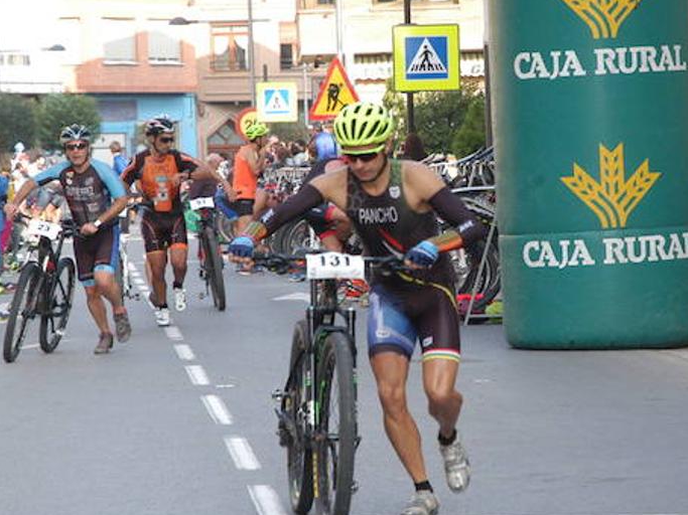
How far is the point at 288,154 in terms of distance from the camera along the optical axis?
139 feet

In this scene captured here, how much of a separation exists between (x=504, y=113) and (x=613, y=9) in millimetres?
1159

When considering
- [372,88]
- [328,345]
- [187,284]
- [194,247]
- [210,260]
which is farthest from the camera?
[372,88]

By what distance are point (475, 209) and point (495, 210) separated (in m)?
0.32

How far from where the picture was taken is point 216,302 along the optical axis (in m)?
22.2

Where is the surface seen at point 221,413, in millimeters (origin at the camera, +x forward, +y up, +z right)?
(13048, -903, -708)

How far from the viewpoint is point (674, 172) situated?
1649 cm

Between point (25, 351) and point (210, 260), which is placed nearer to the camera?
point (25, 351)

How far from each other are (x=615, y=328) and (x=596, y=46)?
2.05 meters

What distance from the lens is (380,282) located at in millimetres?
9025

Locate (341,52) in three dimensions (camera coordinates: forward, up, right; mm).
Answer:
(50167, 4558, -45)

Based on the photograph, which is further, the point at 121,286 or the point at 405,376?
the point at 121,286

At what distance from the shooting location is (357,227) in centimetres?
908

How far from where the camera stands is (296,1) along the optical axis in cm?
7255

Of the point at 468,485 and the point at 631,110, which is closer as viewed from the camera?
the point at 468,485

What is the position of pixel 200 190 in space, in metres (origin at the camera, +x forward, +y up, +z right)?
(23.18, 0.69, -1.47)

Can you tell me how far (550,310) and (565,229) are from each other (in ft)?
1.96

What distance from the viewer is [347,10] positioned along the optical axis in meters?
64.7

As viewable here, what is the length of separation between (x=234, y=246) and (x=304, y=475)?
3.13 feet

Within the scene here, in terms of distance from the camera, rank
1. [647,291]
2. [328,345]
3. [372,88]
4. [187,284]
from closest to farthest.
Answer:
[328,345] < [647,291] < [187,284] < [372,88]

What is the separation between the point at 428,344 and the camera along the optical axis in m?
9.01

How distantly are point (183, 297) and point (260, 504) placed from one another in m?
12.6

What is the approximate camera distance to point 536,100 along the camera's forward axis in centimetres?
1643
